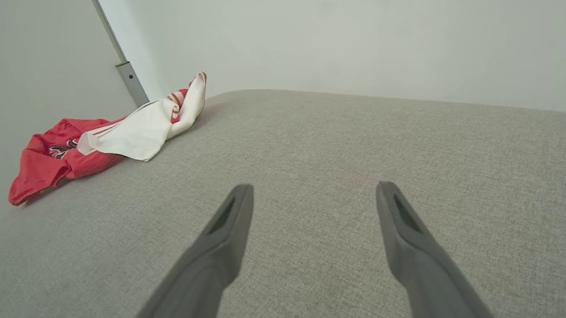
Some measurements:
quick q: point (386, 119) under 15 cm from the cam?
no
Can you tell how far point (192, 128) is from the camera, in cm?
Roughly 45.5 cm from the viewpoint.
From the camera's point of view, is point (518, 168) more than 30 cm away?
no
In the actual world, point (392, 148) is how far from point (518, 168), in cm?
Somewhere around 10.1 cm.
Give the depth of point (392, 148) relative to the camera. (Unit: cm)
27.1 cm, roughly.
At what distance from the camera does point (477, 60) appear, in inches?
It's about 18.0 in away.
